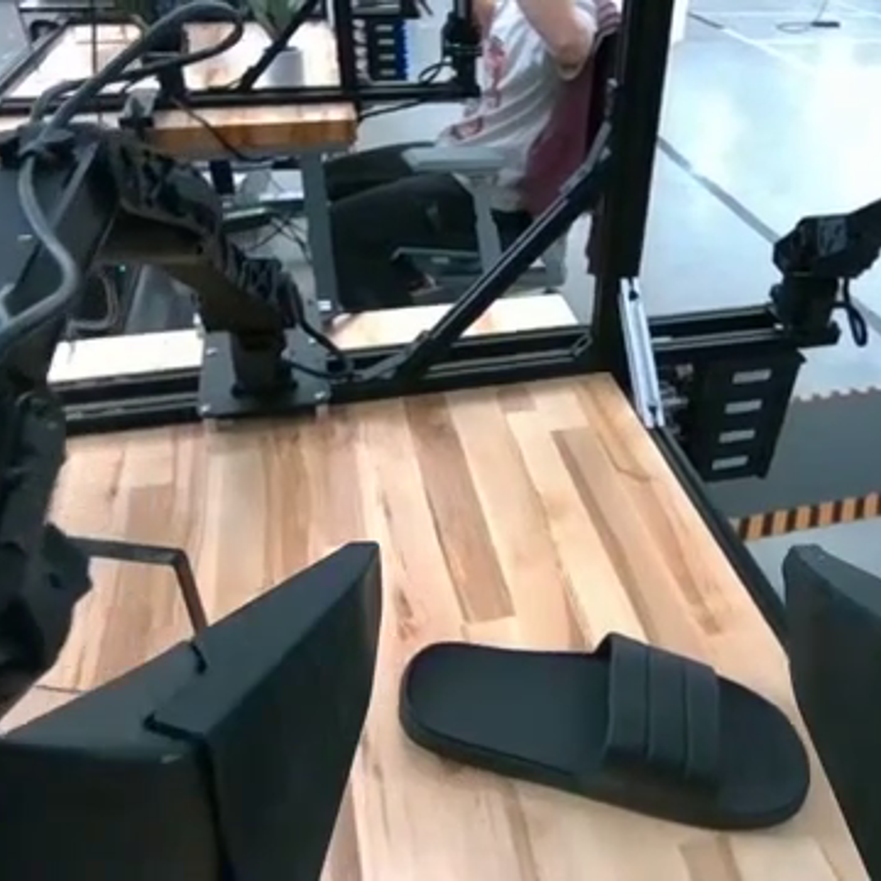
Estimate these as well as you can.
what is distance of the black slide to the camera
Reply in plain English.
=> The depth is 46.9 centimeters.
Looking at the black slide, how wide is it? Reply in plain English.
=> Roughly 9.9 centimeters.
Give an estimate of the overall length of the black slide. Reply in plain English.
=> That's around 26.1 centimeters.
